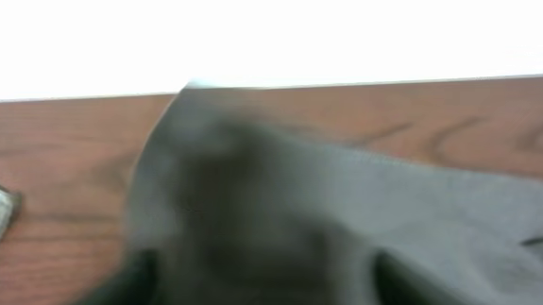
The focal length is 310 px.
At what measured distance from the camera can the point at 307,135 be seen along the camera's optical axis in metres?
0.293

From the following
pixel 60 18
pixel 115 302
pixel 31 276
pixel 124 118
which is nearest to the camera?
pixel 115 302

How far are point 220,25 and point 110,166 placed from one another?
15.5cm

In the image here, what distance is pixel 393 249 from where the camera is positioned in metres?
0.223

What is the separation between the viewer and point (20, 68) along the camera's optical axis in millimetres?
272

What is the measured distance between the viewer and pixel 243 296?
19.7 cm

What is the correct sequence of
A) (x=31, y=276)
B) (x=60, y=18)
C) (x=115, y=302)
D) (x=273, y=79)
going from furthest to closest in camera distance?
(x=273, y=79) → (x=60, y=18) → (x=31, y=276) → (x=115, y=302)

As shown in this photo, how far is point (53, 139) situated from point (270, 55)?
21.4 cm

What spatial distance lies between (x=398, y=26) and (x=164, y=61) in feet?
0.752

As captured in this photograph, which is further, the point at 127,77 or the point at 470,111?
the point at 470,111

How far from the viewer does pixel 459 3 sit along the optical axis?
292 mm

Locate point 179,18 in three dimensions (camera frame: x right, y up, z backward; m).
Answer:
(-0.079, 0.115, -0.262)

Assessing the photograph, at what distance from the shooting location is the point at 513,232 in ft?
0.786

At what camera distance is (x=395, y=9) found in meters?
0.287

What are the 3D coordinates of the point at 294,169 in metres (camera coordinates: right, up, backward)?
(0.019, -0.015, -0.263)

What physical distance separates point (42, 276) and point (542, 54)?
0.530 meters

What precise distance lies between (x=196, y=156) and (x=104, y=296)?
19.8 centimetres

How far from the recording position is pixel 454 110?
1.107 ft

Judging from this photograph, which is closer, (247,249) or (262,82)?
(247,249)

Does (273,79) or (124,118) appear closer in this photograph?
(124,118)

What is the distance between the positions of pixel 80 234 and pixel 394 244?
0.228 m

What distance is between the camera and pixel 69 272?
19.8cm

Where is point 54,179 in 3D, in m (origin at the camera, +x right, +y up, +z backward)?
(-0.175, -0.022, -0.241)
